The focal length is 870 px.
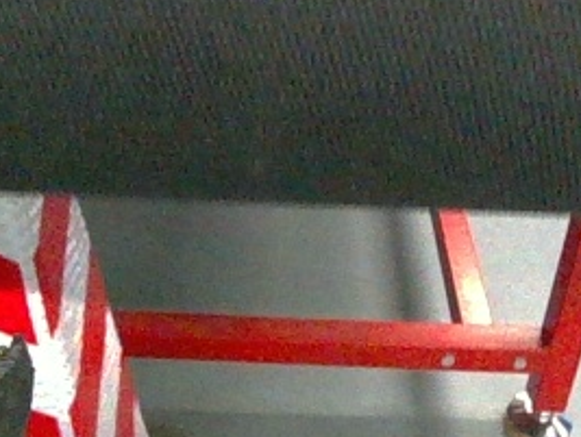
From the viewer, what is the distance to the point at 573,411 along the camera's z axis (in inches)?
41.45

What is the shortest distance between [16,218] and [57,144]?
45.6 centimetres

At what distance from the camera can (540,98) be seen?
139 mm

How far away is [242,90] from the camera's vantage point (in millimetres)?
139

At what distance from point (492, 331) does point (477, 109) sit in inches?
33.76

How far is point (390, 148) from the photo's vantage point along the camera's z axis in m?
0.142

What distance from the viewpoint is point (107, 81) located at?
138 millimetres

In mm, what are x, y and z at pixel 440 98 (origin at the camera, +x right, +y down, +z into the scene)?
(24, -19, 138)

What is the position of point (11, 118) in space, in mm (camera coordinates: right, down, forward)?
(-46, -16, 142)

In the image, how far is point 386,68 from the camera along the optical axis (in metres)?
0.137

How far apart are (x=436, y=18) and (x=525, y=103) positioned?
0.065 ft

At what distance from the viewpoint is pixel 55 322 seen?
2.053ft

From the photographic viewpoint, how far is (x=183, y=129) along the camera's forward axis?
0.142m

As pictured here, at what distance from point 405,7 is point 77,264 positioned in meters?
0.579

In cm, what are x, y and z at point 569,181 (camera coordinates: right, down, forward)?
(4.7, -0.6, 14.7)

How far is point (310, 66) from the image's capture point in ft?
0.450

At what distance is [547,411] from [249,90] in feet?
3.071
